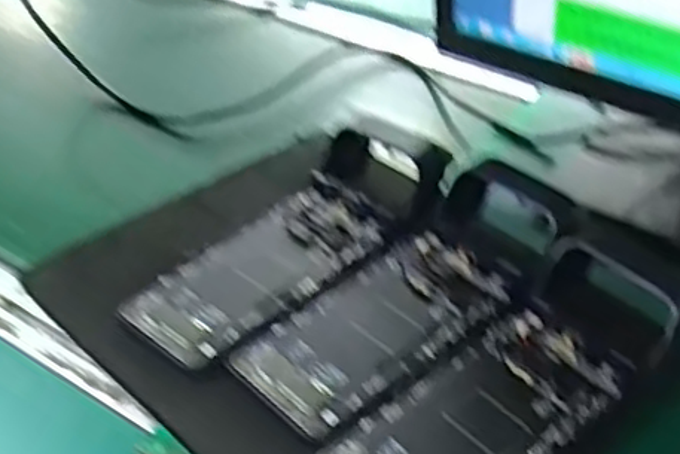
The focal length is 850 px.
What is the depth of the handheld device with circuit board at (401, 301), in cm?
48.1
